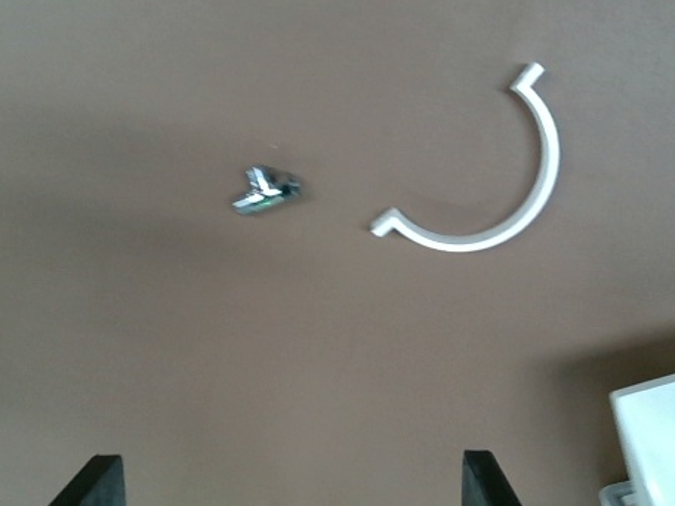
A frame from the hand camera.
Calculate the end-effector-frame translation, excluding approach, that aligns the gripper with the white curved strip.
right by 2.4 inches / up by 2.3 inches
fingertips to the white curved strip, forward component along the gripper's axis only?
13.6 inches
